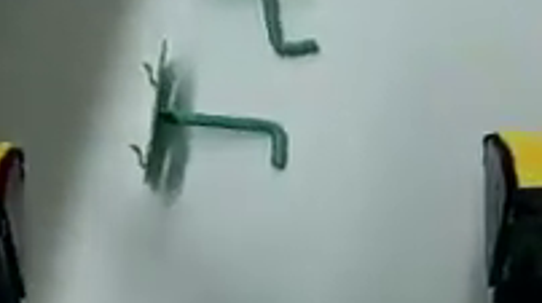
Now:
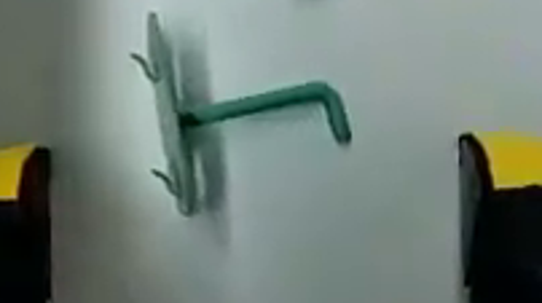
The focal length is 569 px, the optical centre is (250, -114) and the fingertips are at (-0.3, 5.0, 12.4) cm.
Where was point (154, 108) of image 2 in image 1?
[149, 108]
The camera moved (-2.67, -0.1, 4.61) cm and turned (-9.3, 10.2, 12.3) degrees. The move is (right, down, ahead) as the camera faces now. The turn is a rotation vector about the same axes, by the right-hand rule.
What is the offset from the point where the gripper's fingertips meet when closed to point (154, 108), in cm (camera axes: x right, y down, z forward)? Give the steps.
Match in image 1: (149, 108)
Lens distortion: too large to triangulate
Depth by eye ≈ 12.5 cm
Right of the camera ≈ -2.2 cm
Down from the camera ≈ 5.2 cm
Offset = (right, down, depth) − fingertips = (-2.2, 5.2, 12.5) − (-0.3, 5.0, 12.4) = (-1.9, 0.2, 0.1) cm
Between the fingers? yes
